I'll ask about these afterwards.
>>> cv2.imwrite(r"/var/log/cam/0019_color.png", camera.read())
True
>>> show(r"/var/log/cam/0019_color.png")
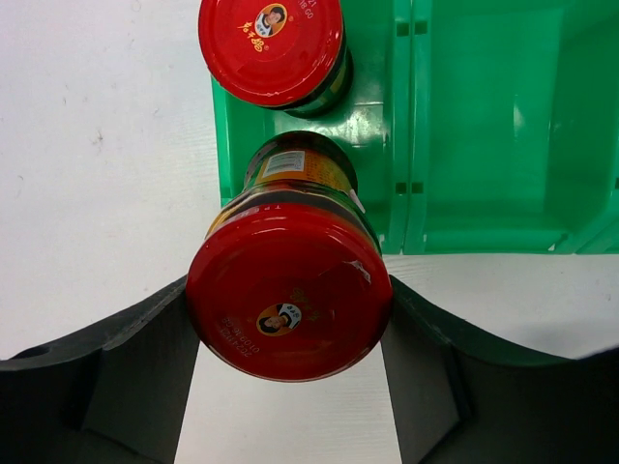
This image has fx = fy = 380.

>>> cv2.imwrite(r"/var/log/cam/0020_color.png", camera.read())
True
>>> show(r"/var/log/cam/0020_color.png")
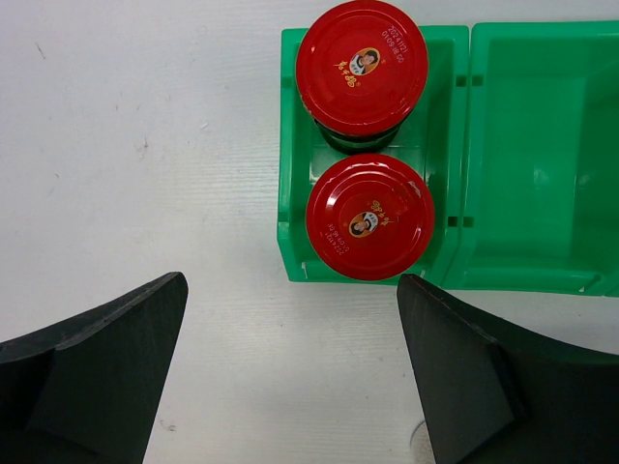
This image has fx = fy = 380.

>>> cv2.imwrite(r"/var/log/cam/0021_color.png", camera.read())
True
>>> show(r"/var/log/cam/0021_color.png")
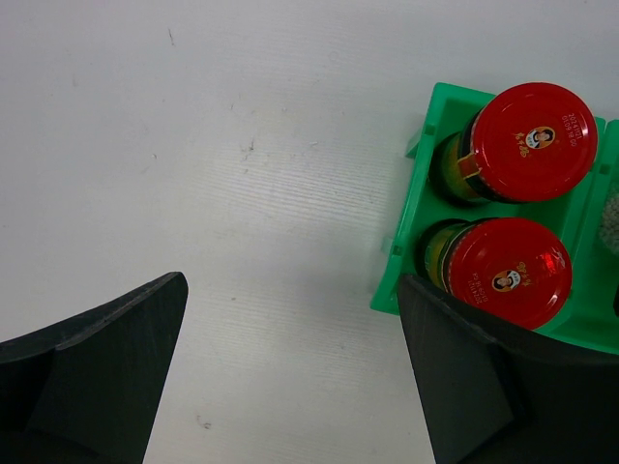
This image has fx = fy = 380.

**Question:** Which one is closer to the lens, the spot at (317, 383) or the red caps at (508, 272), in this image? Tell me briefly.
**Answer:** Closer: the red caps at (508, 272)

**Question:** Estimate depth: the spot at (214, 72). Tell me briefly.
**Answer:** 36.1 centimeters from the camera.

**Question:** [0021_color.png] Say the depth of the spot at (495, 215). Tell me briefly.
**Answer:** 33.6 centimeters or so.

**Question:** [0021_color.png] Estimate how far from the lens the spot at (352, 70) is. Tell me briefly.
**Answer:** Close to 34.8 centimeters.

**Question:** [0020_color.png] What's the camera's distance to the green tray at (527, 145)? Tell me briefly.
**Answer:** About 30.5 centimeters from the camera.

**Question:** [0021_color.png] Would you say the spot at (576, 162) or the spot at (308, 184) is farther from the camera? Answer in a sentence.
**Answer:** The spot at (308, 184) is further away.

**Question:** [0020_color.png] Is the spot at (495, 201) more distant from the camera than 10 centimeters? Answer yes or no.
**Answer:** yes

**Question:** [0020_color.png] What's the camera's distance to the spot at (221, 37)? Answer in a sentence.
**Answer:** It's roughly 32.9 centimeters from the lens.

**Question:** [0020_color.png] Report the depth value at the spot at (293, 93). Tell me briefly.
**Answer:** Looks like 24.9 centimeters.

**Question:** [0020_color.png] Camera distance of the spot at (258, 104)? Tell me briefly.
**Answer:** 33.1 centimeters or so.

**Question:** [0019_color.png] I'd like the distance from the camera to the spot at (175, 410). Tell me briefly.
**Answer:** Looks like 11.4 centimeters.

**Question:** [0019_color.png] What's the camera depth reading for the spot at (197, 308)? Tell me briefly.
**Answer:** Approximately 12.0 centimeters.

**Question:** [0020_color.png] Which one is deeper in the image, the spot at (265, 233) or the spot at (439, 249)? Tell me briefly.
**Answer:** Looks like the spot at (265, 233).

